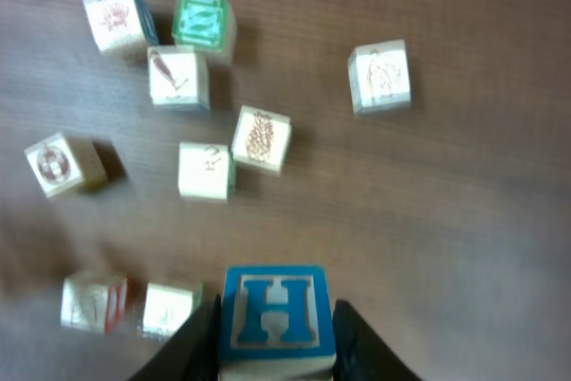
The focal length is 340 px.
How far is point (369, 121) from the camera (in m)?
0.233
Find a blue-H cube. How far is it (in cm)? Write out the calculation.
Pixel: (276, 340)
Edge pixels: (223, 323), (330, 321)
Size in the image = sqrt((330 - 223)^2 + (323 - 321)^2) = 107 px
Physical size ≈ 2.7 cm
Distance = focal length * physical size / size in the image = 340 * 2.7 / 107 = 8.6 cm
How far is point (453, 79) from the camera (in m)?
0.228
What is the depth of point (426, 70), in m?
0.228
